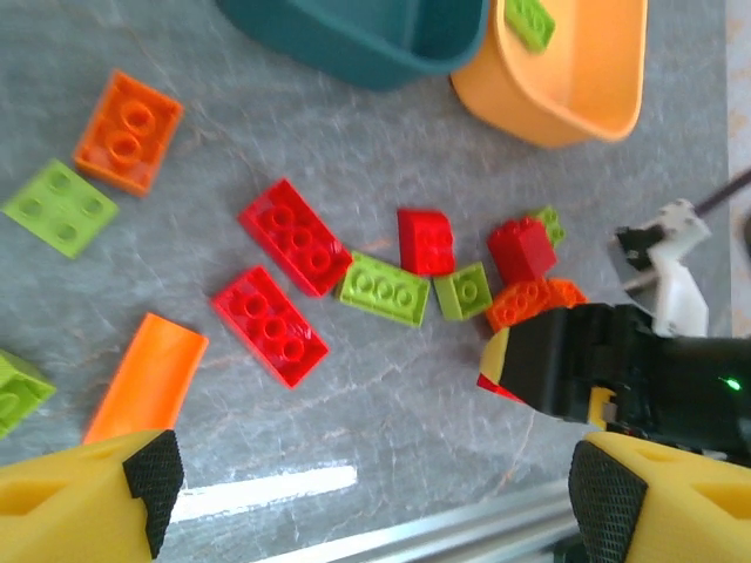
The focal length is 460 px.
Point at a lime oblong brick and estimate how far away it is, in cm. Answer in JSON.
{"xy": [379, 287], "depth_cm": 29.6}
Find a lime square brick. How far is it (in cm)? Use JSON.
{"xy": [59, 205], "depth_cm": 20.1}
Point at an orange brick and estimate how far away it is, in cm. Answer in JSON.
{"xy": [134, 122], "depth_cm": 22.0}
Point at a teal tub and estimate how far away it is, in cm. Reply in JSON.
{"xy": [373, 43], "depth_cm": 23.4}
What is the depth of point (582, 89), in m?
0.404
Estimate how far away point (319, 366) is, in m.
0.285
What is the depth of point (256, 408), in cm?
26.4
